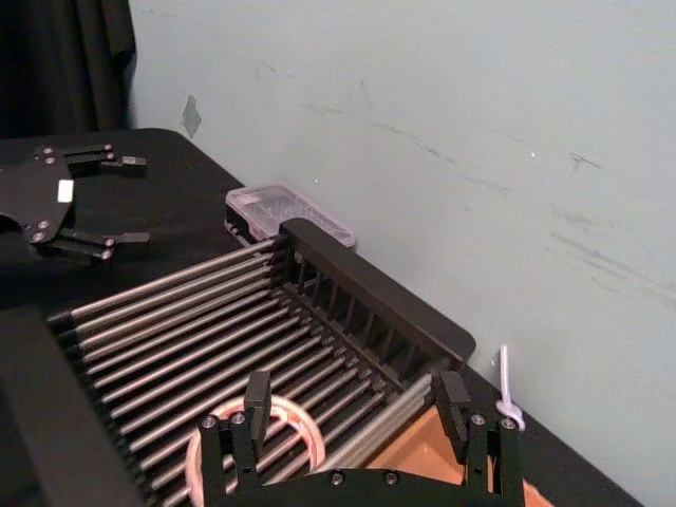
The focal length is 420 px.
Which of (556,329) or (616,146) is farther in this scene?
(556,329)

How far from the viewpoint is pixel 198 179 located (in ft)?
2.117

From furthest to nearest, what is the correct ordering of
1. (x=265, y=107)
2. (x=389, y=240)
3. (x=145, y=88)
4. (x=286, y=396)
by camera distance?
(x=145, y=88) > (x=265, y=107) > (x=389, y=240) > (x=286, y=396)

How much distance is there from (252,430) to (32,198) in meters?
0.252

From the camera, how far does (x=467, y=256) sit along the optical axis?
0.386 m

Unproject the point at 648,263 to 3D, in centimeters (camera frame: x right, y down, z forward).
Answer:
(20.9, 0.3, 27.9)

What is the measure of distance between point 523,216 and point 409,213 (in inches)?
4.70

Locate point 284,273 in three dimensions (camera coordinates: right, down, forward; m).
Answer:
(-0.057, 0.014, 0.426)

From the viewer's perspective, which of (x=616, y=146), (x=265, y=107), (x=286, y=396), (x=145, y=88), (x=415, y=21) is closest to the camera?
(x=616, y=146)

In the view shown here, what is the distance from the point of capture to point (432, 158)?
1.260ft

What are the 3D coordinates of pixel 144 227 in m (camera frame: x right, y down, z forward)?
(-0.245, -0.040, 0.516)

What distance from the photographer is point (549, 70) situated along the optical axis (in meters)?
0.289

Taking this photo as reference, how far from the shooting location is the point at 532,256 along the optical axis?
33.9cm

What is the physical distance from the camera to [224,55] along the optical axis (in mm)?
595

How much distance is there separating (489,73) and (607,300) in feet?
0.636

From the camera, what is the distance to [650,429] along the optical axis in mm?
311

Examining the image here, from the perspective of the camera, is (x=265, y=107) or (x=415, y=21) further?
(x=265, y=107)

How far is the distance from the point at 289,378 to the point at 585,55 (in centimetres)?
32.0

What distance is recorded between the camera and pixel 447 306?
42.2 centimetres

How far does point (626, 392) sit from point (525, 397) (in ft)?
0.285

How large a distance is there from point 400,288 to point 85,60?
32.38 inches

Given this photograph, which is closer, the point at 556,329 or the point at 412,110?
the point at 556,329

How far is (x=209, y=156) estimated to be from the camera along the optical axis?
0.725 meters
